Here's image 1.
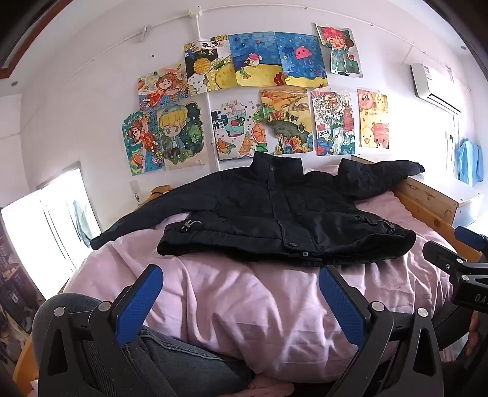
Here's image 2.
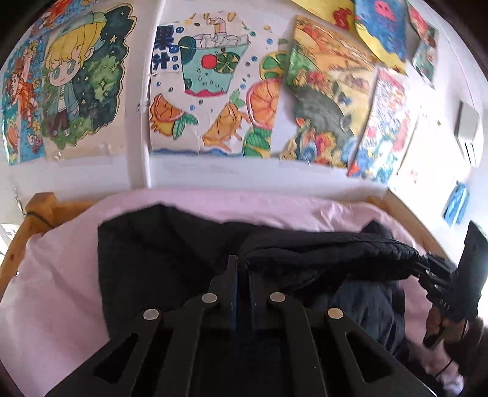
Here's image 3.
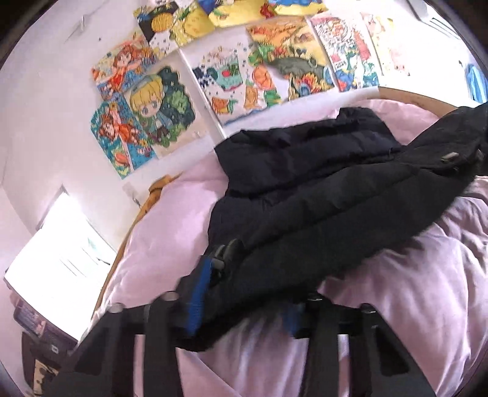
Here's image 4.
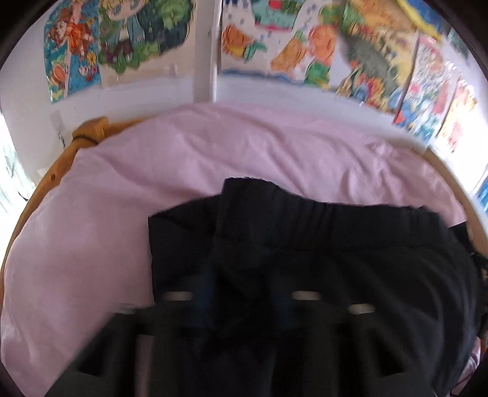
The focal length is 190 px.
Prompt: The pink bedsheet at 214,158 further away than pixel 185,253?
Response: Yes

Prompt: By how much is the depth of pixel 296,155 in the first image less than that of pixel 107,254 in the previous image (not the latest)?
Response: 6.3 inches

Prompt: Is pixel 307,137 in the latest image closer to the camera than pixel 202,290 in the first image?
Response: No

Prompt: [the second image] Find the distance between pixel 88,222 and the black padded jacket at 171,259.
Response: 7.3 inches

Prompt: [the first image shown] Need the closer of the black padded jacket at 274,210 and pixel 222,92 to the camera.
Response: The black padded jacket at 274,210

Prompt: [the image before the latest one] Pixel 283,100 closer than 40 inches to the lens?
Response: Yes

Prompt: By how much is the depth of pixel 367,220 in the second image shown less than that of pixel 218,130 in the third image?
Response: 10.7 inches

